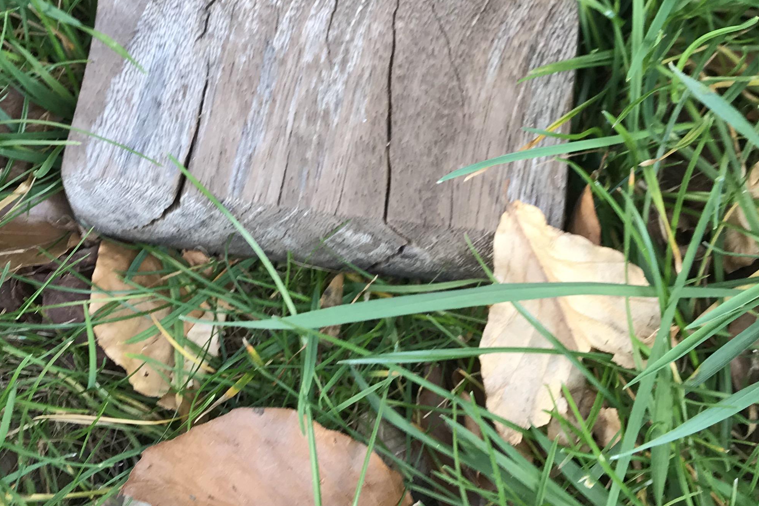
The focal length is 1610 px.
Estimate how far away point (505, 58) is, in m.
0.34
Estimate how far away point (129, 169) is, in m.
0.35
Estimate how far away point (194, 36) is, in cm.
35.8
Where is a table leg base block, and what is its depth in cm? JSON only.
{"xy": [304, 78], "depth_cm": 35.0}
